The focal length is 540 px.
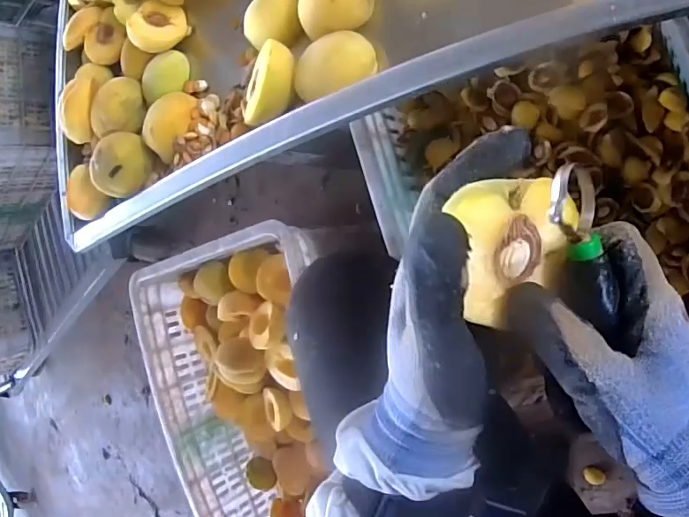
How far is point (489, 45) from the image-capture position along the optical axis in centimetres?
31.1

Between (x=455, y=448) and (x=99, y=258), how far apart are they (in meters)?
1.030

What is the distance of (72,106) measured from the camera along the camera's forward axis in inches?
21.16

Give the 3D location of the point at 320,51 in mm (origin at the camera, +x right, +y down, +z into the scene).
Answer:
(-25, -156, 394)

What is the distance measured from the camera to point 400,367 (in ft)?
0.789

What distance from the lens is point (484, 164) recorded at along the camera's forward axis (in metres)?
0.242

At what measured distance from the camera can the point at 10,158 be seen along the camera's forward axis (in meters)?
0.992

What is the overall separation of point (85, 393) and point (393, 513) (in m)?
1.565

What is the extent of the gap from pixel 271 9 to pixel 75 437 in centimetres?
167.6

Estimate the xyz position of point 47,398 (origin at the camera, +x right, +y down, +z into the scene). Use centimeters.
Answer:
(-111.3, 47.5, 171.1)

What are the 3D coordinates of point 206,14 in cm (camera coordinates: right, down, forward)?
(-16.3, -25.6, 53.2)

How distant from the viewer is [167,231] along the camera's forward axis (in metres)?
1.140

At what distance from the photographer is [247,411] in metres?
0.794

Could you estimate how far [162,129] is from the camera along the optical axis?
1.633 feet

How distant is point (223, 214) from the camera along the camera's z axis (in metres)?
1.074
